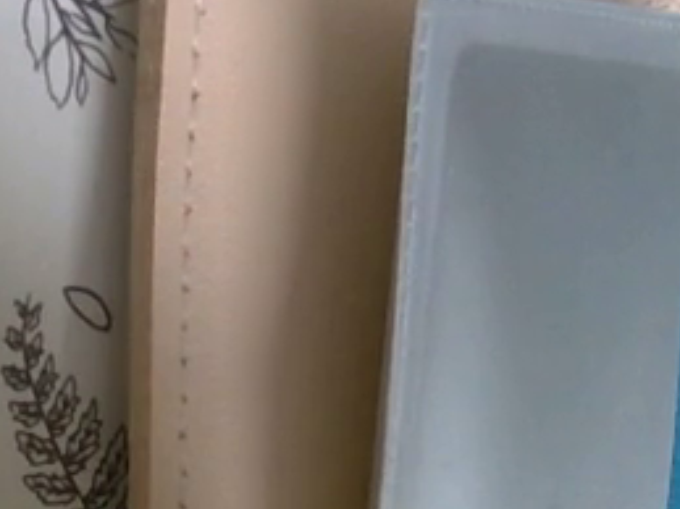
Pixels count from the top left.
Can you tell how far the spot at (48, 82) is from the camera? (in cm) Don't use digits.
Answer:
eight centimetres
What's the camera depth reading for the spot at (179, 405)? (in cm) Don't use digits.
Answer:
eight centimetres
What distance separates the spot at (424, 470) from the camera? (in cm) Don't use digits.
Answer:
ten centimetres
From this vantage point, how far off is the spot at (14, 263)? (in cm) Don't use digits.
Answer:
eight centimetres
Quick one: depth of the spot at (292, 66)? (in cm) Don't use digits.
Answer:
nine centimetres
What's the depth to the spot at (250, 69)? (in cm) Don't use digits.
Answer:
nine centimetres
